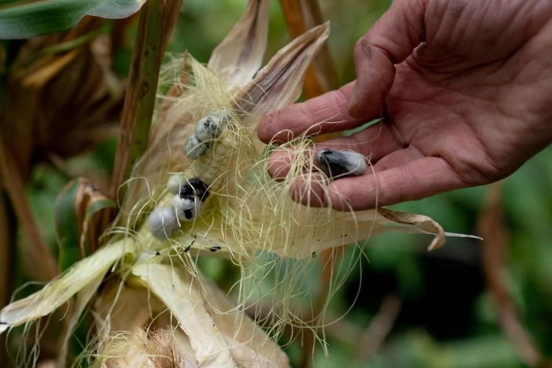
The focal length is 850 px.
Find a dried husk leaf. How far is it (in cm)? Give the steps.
Position in the image: (282, 76)
Opposite edges: (244, 123), (328, 23)
Span in the image = √((328 − 244)² + (123 − 23)²) = 131 px
Actual span ≈ 6.9 cm
Depth = focal length × actual span ÷ span in the image = 850 × 6.9 ÷ 131 = 44.8 cm
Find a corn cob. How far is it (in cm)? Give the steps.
Position in the image: (199, 174)
Opposite edges: (160, 238), (230, 113)
Span in the image = √((230 − 160)² + (238 − 113)²) = 143 px
Actual span ≈ 7.3 cm
Depth = focal length × actual span ÷ span in the image = 850 × 7.3 ÷ 143 = 43.4 cm
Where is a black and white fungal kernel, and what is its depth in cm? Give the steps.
Position in the image: (340, 163)
Opposite edges: (316, 160), (365, 166)
Span in the image = √((365 − 316)² + (166 − 160)²) = 49 px
Actual span ≈ 2.4 cm
Depth = focal length × actual span ÷ span in the image = 850 × 2.4 ÷ 49 = 41.6 cm
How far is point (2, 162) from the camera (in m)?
0.520
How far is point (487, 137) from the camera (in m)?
0.433
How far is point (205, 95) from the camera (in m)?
0.455
